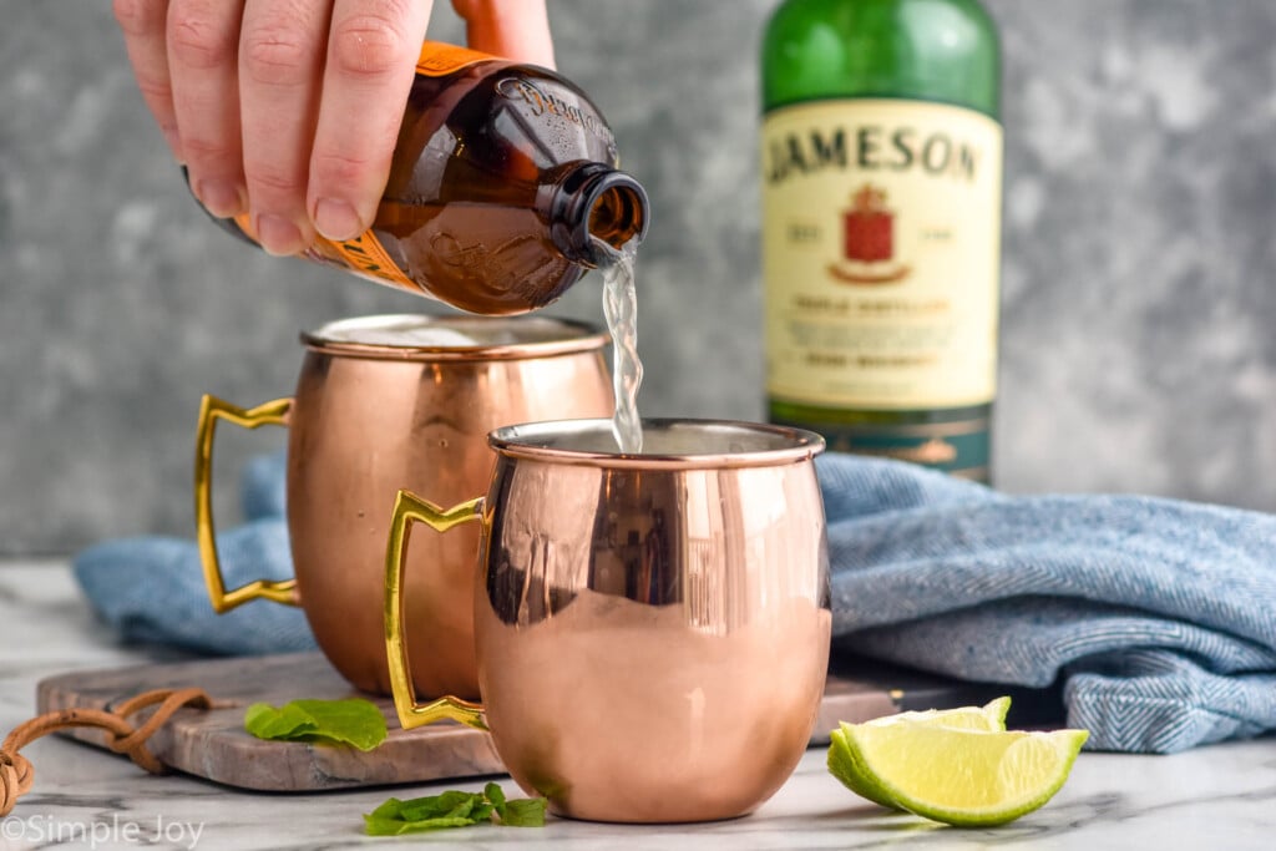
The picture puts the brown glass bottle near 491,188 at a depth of 657mm.
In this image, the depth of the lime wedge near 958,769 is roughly 618mm.
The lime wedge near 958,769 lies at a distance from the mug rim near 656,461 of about 111mm.
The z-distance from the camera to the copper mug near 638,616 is 588mm.
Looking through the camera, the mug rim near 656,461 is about 588mm away.
